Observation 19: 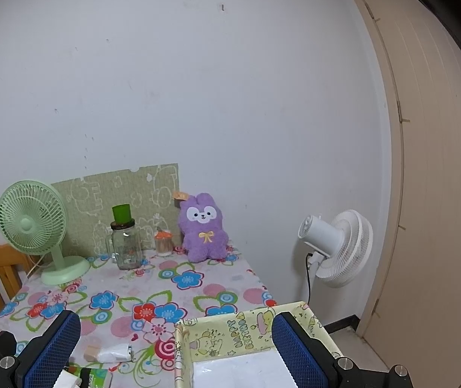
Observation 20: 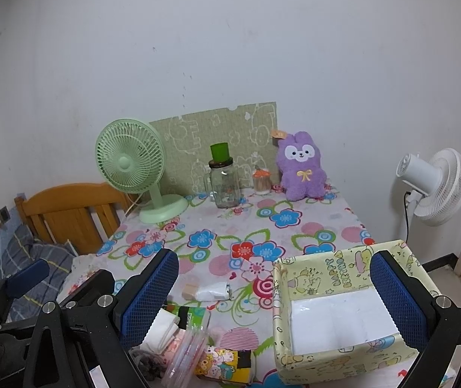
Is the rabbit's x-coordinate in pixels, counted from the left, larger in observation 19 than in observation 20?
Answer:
no
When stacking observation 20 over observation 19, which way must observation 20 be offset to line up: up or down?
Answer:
down
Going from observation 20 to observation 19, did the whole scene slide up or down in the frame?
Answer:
down
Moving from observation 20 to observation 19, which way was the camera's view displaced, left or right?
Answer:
right
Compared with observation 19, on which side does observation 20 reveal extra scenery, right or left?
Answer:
left
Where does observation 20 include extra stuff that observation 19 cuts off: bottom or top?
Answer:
bottom
